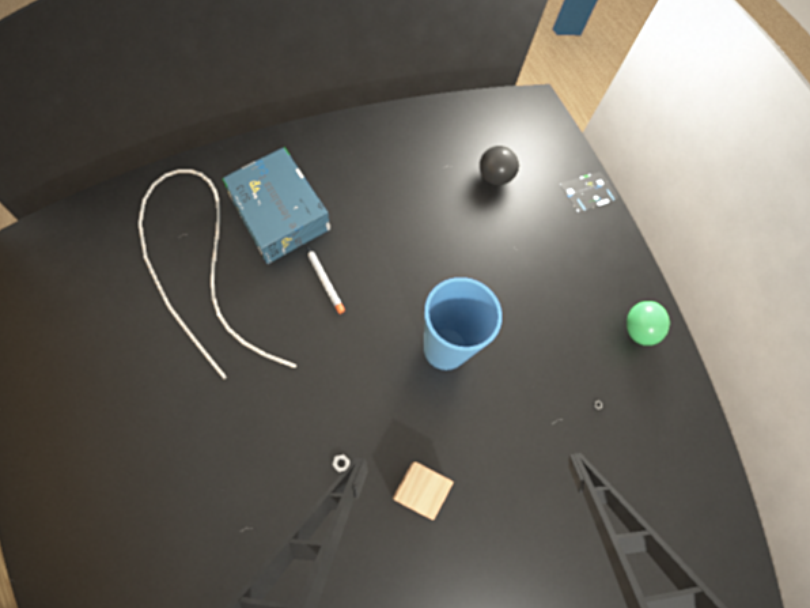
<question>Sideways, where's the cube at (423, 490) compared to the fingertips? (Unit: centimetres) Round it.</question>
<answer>4cm left.</answer>
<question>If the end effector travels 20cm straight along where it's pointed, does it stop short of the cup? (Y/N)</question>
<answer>Y.</answer>
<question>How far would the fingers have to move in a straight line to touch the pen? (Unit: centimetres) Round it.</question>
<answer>About 43cm.</answer>
